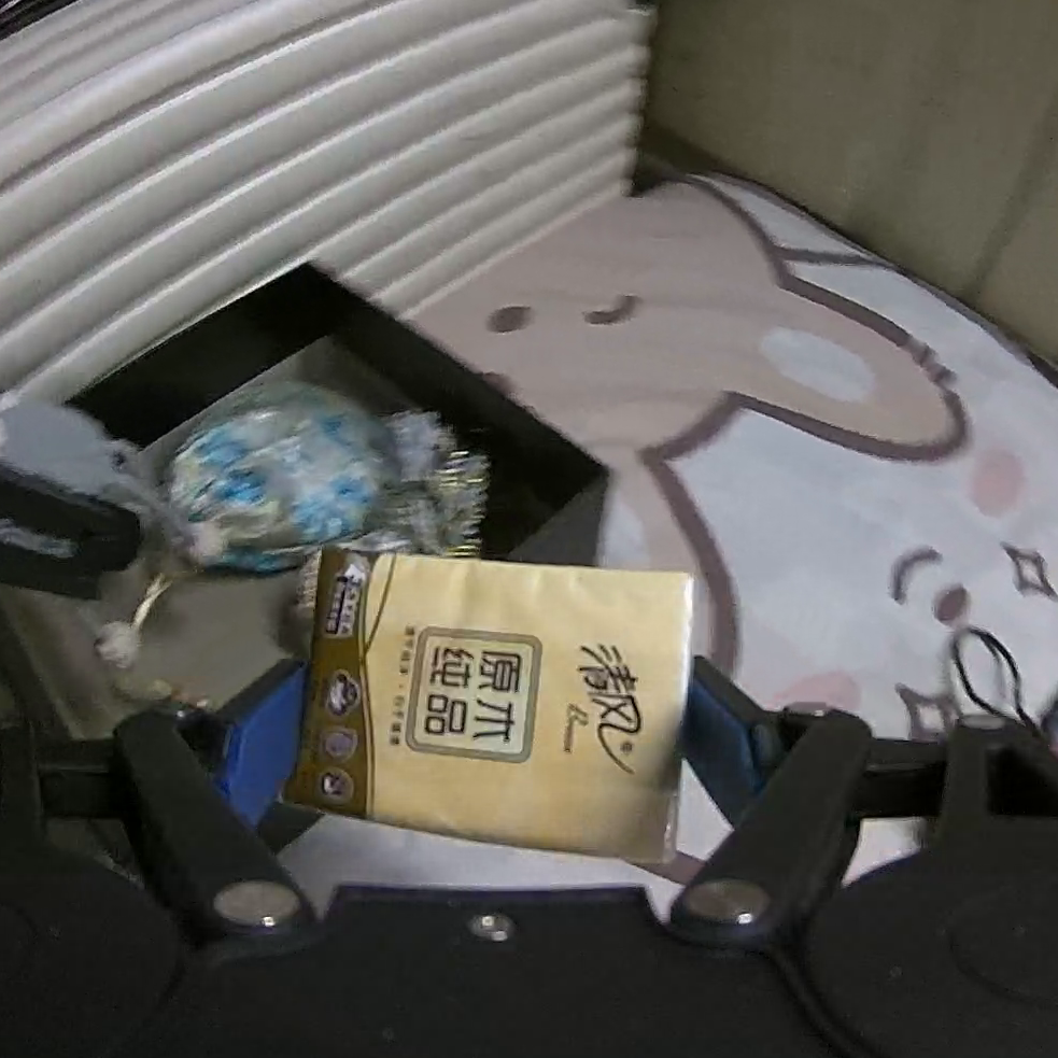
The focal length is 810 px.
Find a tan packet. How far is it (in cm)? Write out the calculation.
Pixel: (478, 697)
Endpoints: (478, 839), (502, 563)
Size in the image = √((502 − 478)² + (839 − 563)²) = 277 px
True size ≈ 4.7 cm
Distance from the camera = focal length × true size / size in the image = 810 × 4.7 / 277 = 13.7 cm
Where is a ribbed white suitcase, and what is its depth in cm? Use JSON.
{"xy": [382, 85], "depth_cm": 30.7}
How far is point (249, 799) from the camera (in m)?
0.105
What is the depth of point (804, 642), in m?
0.300
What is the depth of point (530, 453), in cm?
29.4
